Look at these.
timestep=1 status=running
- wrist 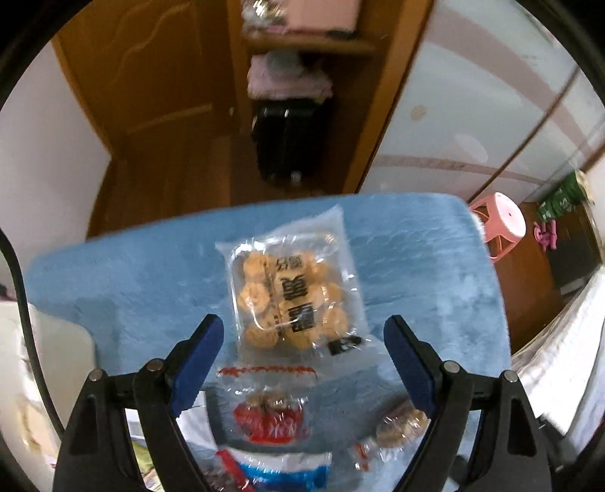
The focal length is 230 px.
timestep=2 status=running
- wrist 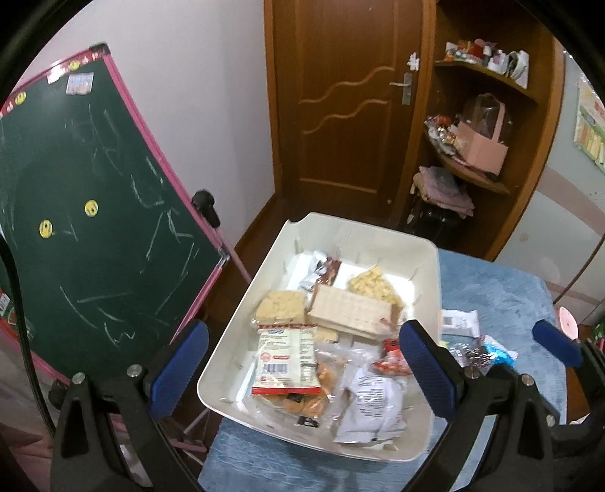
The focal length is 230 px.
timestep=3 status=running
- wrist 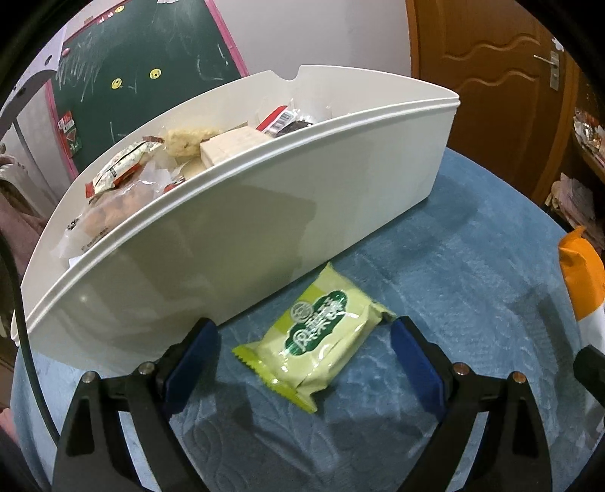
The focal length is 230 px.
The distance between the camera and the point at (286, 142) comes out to 2.8 inches.
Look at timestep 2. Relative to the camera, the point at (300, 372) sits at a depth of 8.6 inches.
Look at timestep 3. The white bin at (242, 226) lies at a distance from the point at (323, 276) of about 2.1 inches.
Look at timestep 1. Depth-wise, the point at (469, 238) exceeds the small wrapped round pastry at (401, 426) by 3.5 inches.
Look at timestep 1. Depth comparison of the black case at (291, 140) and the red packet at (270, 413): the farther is the black case.
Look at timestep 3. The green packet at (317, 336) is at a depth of 3.9 inches.
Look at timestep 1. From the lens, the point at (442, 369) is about 2.5 inches away.
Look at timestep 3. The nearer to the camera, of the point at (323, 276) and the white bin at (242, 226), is the white bin at (242, 226).
